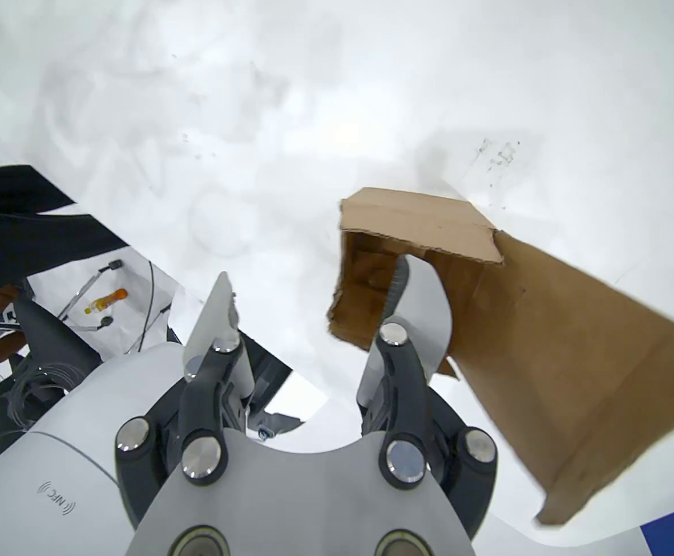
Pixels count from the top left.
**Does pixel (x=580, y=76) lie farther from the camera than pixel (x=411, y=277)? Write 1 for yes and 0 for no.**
1

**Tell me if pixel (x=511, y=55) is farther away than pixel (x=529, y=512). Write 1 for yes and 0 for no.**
0

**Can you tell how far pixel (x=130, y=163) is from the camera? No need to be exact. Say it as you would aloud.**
Two hundred sixty-three millimetres

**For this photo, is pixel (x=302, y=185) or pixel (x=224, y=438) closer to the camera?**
Pixel (x=224, y=438)

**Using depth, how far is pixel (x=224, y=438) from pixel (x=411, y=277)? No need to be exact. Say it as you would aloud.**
Seventy-nine millimetres

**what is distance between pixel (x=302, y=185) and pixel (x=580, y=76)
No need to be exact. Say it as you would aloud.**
Two hundred one millimetres

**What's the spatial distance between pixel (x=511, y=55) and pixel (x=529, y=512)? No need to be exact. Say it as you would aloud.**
Four hundred fifty-one millimetres

